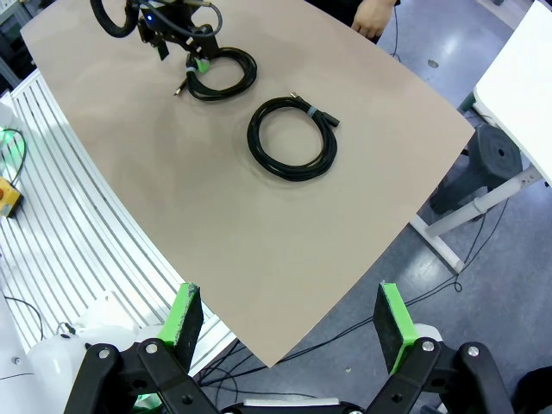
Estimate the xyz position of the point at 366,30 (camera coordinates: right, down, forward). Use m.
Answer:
(0.239, -0.489, 0.713)

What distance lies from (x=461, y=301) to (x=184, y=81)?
1.483 m

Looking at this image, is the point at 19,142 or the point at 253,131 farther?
the point at 19,142

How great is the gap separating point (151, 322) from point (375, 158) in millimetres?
518

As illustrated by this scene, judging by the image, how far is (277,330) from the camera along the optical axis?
421 mm

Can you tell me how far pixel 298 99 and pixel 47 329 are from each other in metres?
0.719

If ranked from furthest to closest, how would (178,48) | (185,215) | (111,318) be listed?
(178,48) → (111,318) → (185,215)

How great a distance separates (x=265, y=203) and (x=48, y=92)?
0.806 meters

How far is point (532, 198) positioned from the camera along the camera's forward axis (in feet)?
4.848

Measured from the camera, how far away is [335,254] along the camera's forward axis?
457 millimetres

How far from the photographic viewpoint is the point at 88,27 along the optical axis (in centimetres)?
60.6

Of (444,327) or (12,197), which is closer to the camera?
(12,197)

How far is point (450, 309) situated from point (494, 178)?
64.9 cm

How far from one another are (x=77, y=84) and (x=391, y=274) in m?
1.360

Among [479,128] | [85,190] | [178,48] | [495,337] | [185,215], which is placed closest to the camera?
[185,215]

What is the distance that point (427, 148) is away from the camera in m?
0.520

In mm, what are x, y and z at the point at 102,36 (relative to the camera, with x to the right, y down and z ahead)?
(-432, -433, 590)

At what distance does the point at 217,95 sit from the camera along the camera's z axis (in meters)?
0.515

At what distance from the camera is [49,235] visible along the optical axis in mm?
593

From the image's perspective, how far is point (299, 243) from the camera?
0.460 m

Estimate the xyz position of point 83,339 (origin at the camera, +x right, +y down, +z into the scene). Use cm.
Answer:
(-29.9, 19.4, 38.4)

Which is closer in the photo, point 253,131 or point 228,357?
point 253,131

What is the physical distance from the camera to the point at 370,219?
47.5 centimetres
